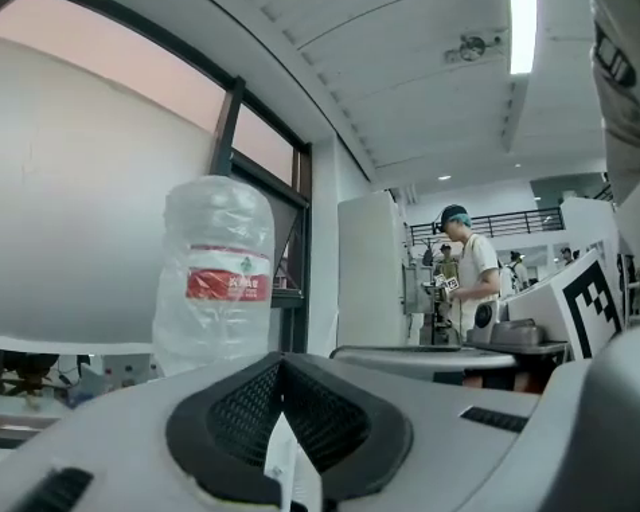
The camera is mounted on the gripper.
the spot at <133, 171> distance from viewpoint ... 0.64 m
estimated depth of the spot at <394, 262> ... 1.38 m
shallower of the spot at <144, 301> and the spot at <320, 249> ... The spot at <144, 301>
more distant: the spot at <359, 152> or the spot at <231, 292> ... The spot at <359, 152>
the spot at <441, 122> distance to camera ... 2.04 m
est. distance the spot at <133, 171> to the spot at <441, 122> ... 2.93 m
